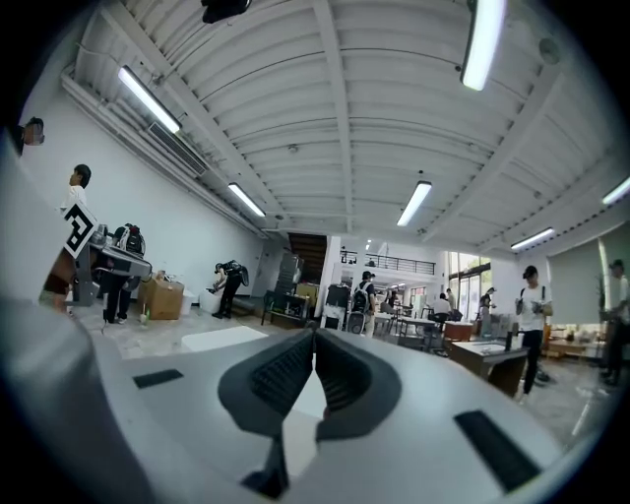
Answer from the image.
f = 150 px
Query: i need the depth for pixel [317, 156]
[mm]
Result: ~1832 mm.
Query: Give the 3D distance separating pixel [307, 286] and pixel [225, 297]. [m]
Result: ~1.920 m.
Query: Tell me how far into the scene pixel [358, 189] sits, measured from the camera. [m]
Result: ~2.324 m.
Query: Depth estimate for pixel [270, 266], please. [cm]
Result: ~475.3 cm.
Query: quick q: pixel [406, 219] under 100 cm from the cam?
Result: Nope.
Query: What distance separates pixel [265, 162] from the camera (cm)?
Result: ~207.7 cm.
